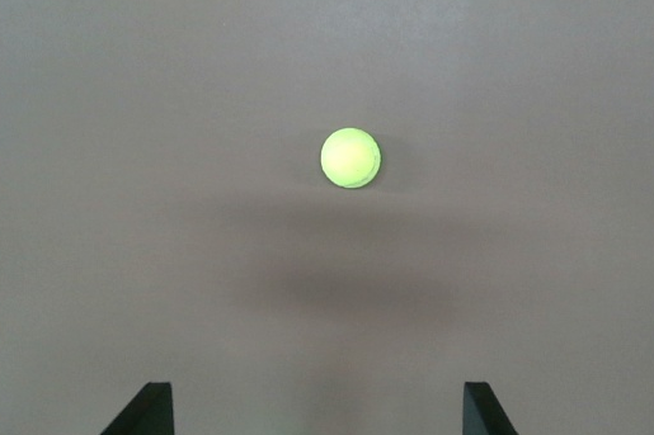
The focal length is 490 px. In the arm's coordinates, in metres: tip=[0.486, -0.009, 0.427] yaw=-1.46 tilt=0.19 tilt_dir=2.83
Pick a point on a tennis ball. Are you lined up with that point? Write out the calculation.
Tennis ball: pixel (351, 154)
Where the gripper would land: (368, 171)
Offset right in the picture ≈ -0.018 m
Offset up in the picture ≈ 0.020 m
Picture right, in the arm's axes = (cos(yaw), sin(yaw)) = (cos(-1.46), sin(-1.46)) = (0.111, -0.994)
Picture up, in the arm's axes = (-sin(yaw), cos(yaw)) = (0.994, 0.111)
Move = offset right * picture right + offset up * picture up = -0.018 * (0.111, -0.994) + 0.020 * (0.994, 0.111) = (0.018, 0.020) m
New position = tip + move = (0.486, -0.009) + (0.018, 0.020) = (0.504, 0.011) m
Distance to move = sqrt(0.018^2 + 0.020^2) = 0.027 m
Lined up (within 0.02 m)? 0.027 >= 0.02, so no
